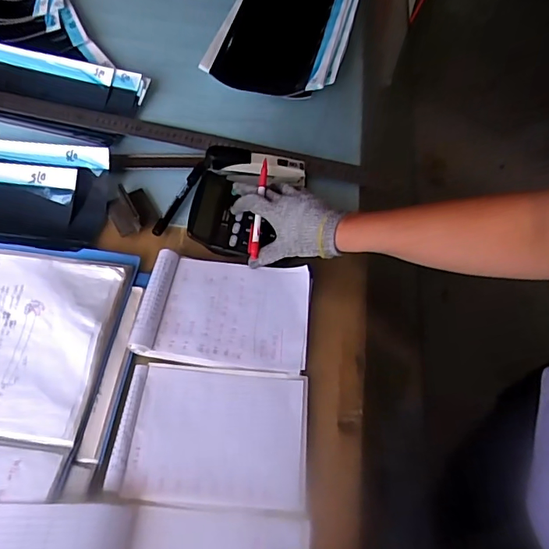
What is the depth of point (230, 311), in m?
0.572
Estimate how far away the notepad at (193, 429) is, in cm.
50.8
